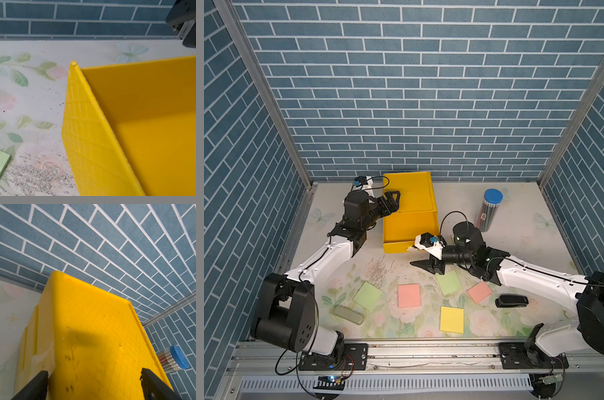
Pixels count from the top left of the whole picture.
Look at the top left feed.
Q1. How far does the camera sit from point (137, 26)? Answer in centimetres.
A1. 70.1 cm.

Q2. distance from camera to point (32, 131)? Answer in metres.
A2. 0.357 m.

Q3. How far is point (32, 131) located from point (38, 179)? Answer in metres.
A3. 0.080 m.

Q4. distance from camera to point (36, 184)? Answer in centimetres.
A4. 30.0 cm.

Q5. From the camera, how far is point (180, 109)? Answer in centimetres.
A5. 21.4 cm.

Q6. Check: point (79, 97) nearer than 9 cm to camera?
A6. No.

